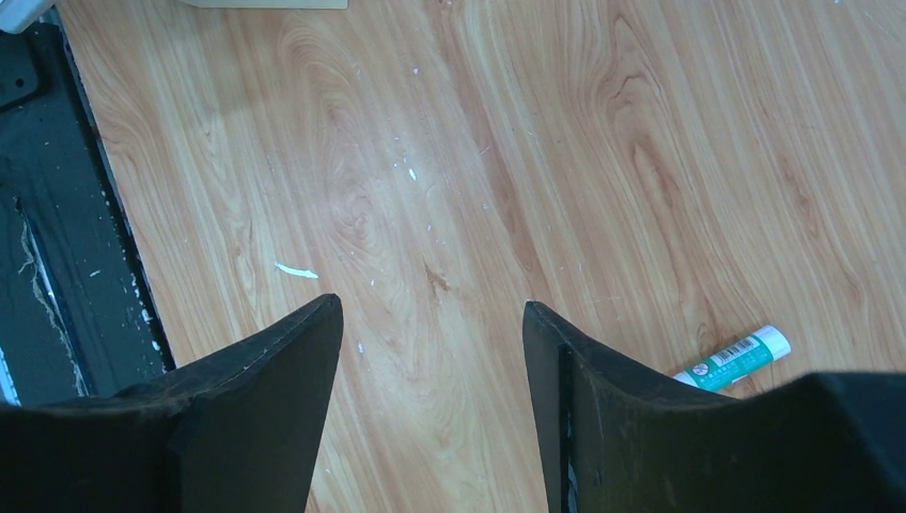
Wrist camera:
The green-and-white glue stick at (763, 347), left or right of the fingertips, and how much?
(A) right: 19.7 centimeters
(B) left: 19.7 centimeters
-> A
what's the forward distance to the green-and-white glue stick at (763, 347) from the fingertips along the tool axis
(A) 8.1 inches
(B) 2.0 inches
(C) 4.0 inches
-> B
